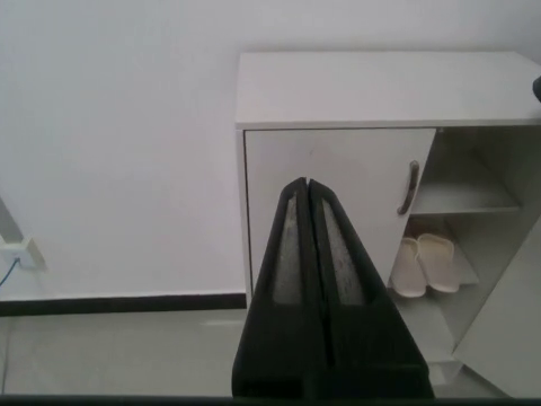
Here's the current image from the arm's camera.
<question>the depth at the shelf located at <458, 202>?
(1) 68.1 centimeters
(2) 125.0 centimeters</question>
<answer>(1)</answer>
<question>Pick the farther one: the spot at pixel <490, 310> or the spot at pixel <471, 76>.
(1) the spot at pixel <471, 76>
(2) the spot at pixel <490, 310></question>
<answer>(2)</answer>
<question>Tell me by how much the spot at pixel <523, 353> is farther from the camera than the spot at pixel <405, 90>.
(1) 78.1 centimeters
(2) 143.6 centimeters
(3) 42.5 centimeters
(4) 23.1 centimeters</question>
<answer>(4)</answer>
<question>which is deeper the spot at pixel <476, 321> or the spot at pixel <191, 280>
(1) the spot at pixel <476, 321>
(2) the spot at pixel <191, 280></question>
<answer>(2)</answer>
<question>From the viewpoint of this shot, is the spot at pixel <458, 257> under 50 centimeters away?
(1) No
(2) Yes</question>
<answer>(1)</answer>
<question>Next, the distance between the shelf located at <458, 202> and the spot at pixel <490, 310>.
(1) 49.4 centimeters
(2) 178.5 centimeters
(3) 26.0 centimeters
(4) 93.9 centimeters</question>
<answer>(3)</answer>
